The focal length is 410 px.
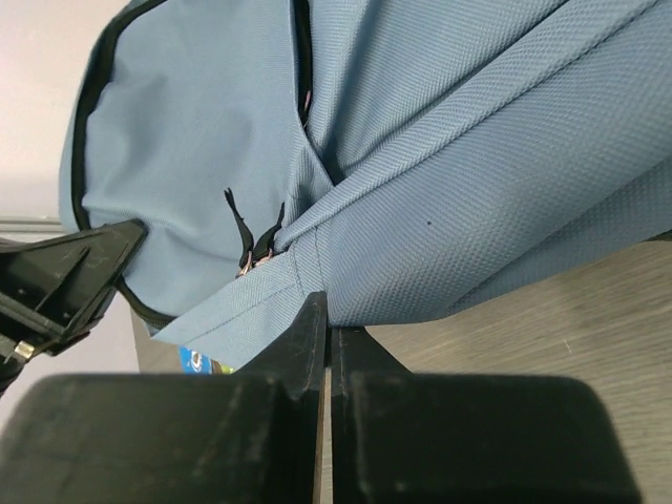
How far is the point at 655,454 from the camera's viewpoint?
20.0 cm

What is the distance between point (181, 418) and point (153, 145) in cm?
29.2

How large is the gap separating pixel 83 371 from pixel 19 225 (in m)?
0.345

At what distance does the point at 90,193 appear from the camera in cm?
28.0

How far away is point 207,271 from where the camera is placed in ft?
0.843

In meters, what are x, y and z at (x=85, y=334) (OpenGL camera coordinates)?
(-0.178, -0.058, -0.288)

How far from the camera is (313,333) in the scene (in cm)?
10.1

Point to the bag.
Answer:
(473, 189)

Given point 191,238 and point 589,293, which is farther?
point 191,238

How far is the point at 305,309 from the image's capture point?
12.1cm

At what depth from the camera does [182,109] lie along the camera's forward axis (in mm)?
288

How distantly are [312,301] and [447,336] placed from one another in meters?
0.185

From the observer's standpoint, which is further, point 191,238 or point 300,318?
point 191,238

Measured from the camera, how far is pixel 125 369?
88.1 cm

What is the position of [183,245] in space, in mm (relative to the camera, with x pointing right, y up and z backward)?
(-100, 4, -267)

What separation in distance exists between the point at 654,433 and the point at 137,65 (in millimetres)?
389

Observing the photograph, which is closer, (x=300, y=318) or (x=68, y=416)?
(x=68, y=416)

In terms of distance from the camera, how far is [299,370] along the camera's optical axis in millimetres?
78
